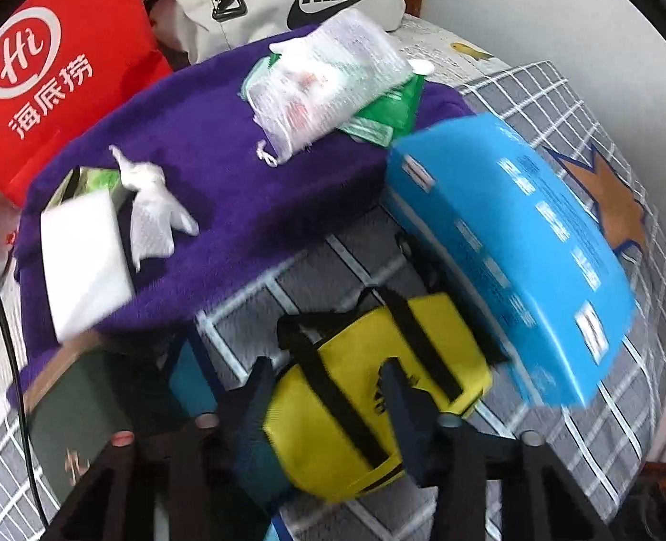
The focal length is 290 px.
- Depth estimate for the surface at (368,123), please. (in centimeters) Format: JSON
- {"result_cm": 17.5}
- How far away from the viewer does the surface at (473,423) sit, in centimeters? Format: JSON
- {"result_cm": 13.0}
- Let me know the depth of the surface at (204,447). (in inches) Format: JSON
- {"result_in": 2.3}
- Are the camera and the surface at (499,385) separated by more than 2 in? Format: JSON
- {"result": true}
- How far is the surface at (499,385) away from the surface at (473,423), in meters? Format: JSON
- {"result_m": 0.027}
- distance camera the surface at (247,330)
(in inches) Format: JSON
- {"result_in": 5.9}
